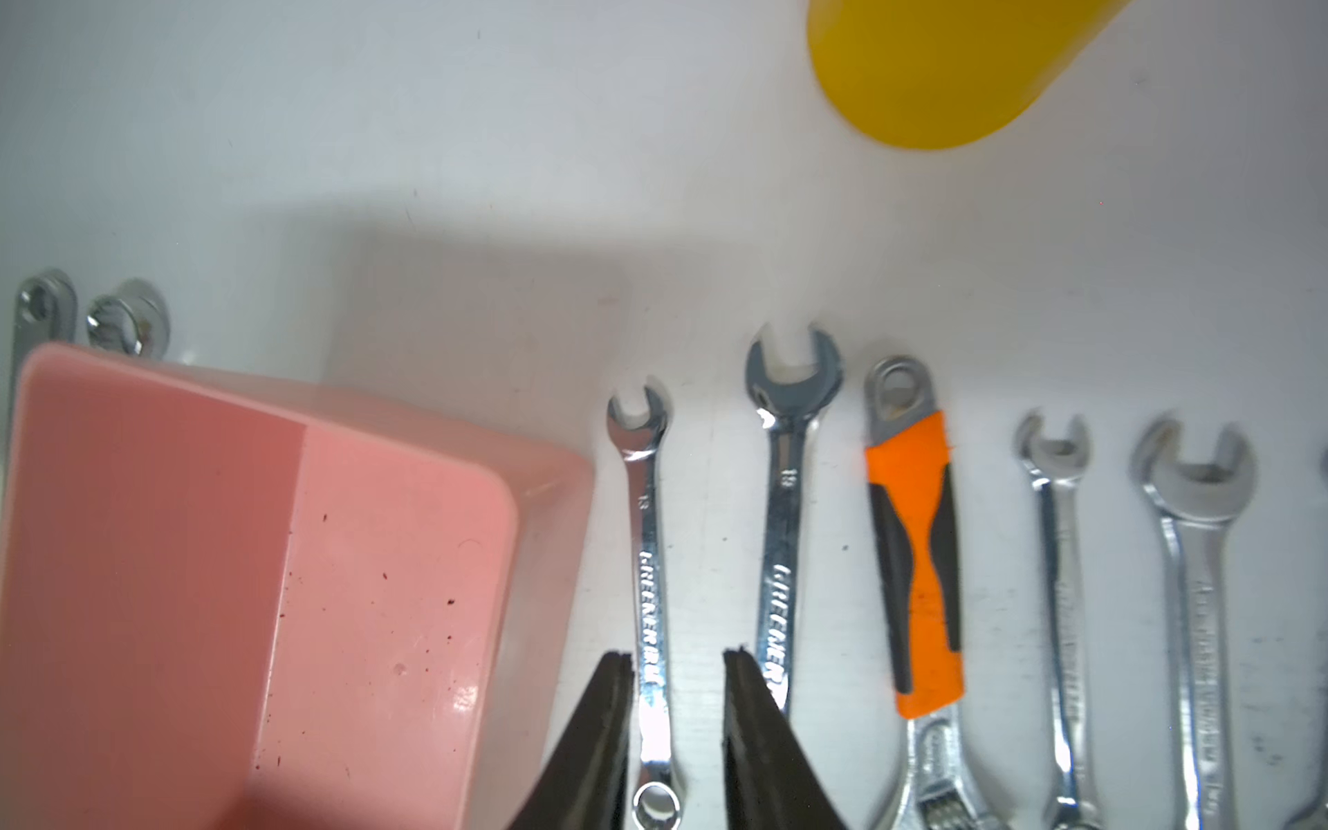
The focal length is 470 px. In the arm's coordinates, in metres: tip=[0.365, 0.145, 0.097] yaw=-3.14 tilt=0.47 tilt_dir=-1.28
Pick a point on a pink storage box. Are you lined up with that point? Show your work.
Pink storage box: at (279, 555)
Where the gripper would land: (699, 543)
Offset right in the image ≈ -0.188 m
Offset up in the image ≈ -0.012 m
Image right, in the arm's axes = (cos(yaw), sin(yaw)) = (cos(-3.14), sin(-3.14)) = (-1.000, -0.002)
Image up, in the arm's axes = (-sin(yaw), cos(yaw)) = (0.002, -1.000)
Move = offset right × image right + offset up × image up = -0.188 × (-1.000, -0.002) + (-0.012) × (0.002, -1.000) = (0.188, 0.012) m
New position = tip + move = (0.365, 0.145) + (0.188, 0.012) = (0.553, 0.157) m
Length of the move = √(0.188² + 0.012²) = 0.188 m
Lined up (within 0.02 m)? 0.188 ≥ 0.02, so no
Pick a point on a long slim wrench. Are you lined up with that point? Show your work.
Long slim wrench: at (657, 799)
Where the gripper would land: (699, 543)
Offset right in the image ≈ -0.016 m
Offset up in the image ≈ -0.101 m
Image right, in the arm's axes = (cos(yaw), sin(yaw)) = (cos(-3.14), sin(-3.14)) = (-1.000, -0.002)
Image up, in the arm's axes = (-sin(yaw), cos(yaw)) = (0.002, -1.000)
Move = offset right × image right + offset up × image up = -0.016 × (-1.000, -0.002) + (-0.101) × (0.002, -1.000) = (0.016, 0.101) m
New position = tip + move = (0.365, 0.145) + (0.016, 0.101) = (0.381, 0.246) m
Length of the move = √(0.016² + 0.101²) = 0.102 m
Lined up (within 0.02 m)? 0.102 ≥ 0.02, so no
